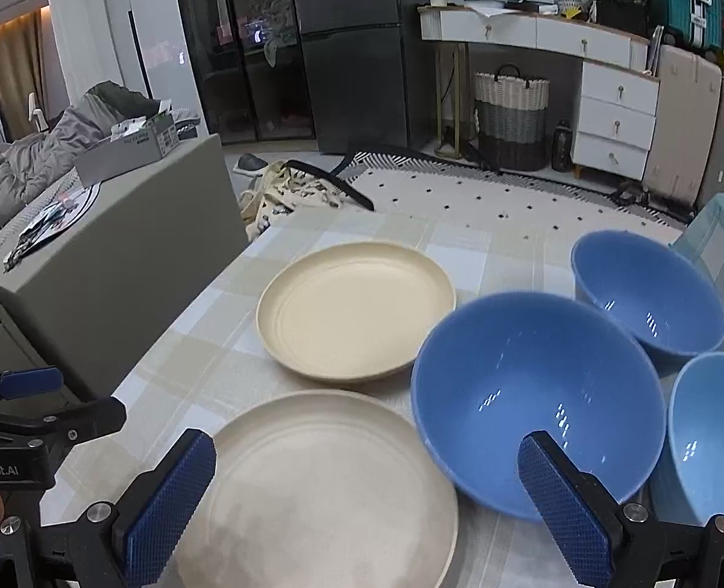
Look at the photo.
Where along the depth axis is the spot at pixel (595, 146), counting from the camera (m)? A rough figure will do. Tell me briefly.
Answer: Somewhere near 1.3 metres.
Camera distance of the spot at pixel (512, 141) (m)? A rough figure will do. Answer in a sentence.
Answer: It's about 1.4 metres away.
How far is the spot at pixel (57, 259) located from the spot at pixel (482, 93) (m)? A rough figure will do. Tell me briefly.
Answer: About 1.6 metres apart.
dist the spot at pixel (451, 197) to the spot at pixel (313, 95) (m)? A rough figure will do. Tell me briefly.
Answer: Somewhere around 0.9 metres.
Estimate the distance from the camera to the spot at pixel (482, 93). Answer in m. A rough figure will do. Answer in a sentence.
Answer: It's 1.4 metres away.
